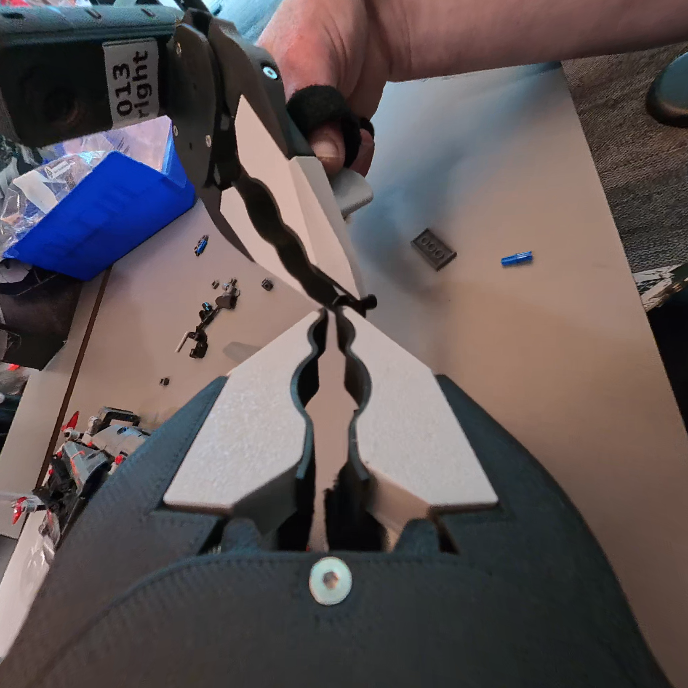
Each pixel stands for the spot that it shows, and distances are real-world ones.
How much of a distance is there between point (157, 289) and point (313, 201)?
1.148 feet

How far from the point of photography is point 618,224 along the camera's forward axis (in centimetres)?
87.4

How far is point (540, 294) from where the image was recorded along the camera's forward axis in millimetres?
190

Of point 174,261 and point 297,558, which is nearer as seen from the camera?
point 297,558

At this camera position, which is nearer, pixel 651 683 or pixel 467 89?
pixel 651 683

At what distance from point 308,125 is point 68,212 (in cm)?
41.9

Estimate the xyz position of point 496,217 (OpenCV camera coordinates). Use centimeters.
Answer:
(9.6, -8.1, 21.8)

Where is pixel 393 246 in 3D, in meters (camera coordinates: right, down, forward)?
(0.035, -0.072, 0.251)

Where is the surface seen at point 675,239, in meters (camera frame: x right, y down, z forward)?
(0.752, -0.239, 0.800)

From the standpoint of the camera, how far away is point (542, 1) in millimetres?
183

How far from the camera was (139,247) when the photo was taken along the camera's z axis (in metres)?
0.483

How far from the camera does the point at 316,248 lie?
146 mm

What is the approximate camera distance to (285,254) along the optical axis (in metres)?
0.167

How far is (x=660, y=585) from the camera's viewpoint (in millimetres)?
133

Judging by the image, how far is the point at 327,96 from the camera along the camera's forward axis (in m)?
0.153

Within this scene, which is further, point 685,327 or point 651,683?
point 685,327

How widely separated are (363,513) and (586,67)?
148.3cm

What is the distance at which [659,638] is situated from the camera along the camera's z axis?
0.422 ft

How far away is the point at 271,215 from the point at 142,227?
371 millimetres

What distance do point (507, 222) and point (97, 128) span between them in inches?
9.07

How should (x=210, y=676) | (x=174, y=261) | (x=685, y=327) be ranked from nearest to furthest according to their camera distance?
(x=210, y=676) → (x=685, y=327) → (x=174, y=261)

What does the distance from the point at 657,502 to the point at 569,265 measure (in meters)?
0.116

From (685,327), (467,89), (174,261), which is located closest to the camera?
(685,327)
